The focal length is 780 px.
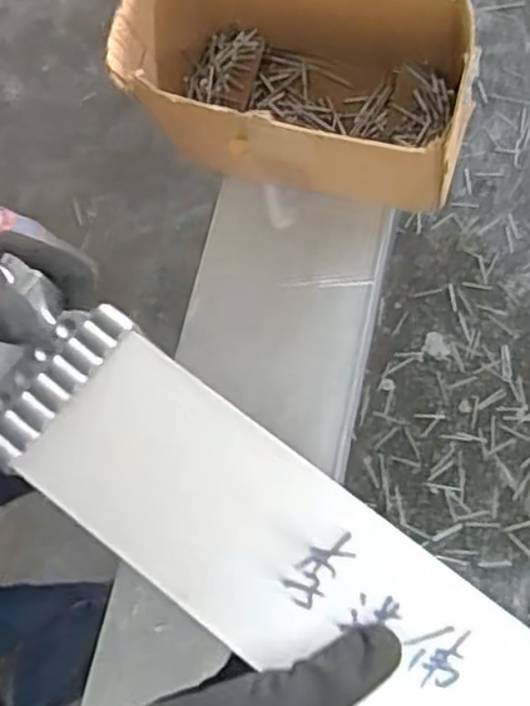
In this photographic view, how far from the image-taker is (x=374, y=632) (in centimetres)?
45.4

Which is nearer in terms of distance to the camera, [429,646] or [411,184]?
[429,646]

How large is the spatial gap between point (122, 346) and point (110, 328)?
0.53 inches

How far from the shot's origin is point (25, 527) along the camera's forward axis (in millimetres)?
1414

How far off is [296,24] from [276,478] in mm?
374

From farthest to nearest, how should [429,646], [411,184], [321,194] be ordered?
[321,194] → [411,184] → [429,646]

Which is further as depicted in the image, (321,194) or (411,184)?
(321,194)

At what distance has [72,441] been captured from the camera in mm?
496

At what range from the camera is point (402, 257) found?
1.285 meters

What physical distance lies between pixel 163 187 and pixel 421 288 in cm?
48.1

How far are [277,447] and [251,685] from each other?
119 millimetres

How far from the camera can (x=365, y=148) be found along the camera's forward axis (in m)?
0.510

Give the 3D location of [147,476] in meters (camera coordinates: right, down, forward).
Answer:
(-0.065, 0.066, 0.492)

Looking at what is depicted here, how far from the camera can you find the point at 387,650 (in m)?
0.454

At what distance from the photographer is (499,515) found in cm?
120.5

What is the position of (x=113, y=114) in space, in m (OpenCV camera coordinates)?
(-0.275, -0.439, 1.425)

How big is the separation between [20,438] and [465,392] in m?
0.865

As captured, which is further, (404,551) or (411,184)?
(411,184)

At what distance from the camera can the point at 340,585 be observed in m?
0.469

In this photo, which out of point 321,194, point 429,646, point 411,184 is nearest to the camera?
point 429,646

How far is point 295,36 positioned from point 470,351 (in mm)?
718

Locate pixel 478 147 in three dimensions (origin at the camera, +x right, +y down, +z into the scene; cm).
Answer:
(36.8, -35.4, 128.3)

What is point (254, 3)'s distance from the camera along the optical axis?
61.0 centimetres
